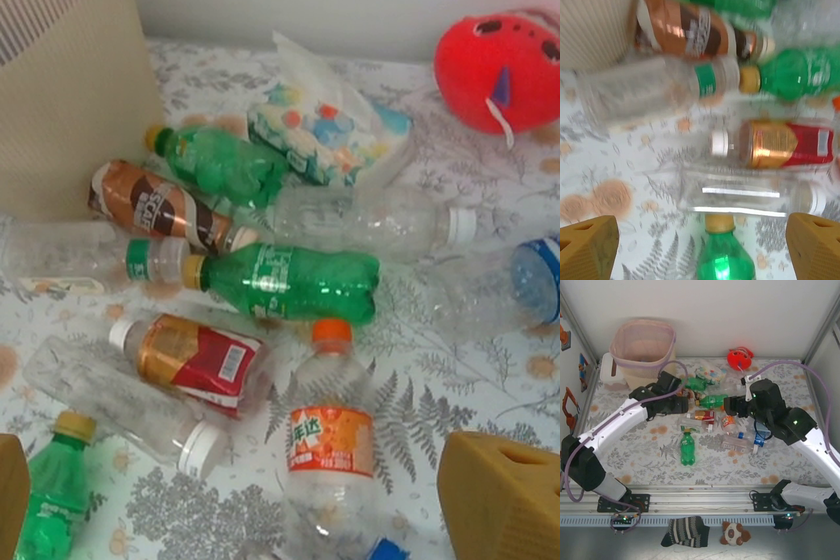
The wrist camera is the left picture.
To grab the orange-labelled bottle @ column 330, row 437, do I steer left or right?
right
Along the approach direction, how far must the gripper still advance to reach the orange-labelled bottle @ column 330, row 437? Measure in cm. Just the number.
18.6
